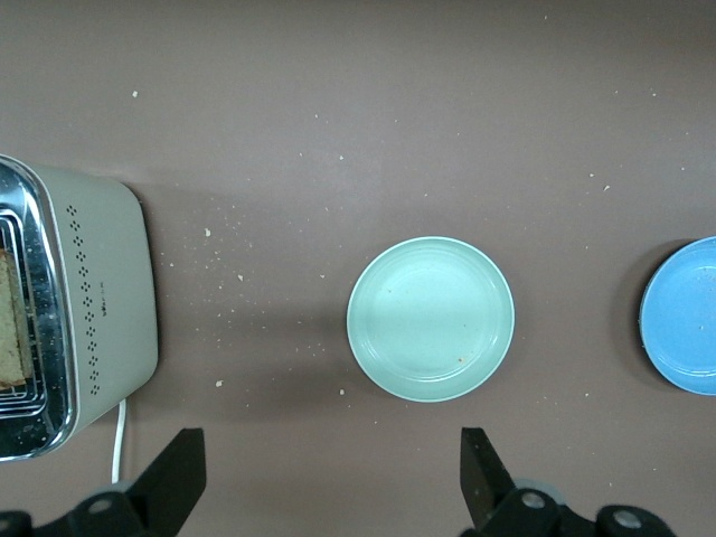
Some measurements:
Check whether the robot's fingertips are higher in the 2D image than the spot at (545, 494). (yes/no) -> Yes.
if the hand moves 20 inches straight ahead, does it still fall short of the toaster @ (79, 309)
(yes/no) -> No.
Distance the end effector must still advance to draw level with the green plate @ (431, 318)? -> 36.3 centimeters from the fingertips.
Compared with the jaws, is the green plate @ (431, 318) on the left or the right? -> Right, I think.
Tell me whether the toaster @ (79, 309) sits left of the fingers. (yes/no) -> Yes.
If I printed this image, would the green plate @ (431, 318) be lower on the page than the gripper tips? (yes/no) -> No.
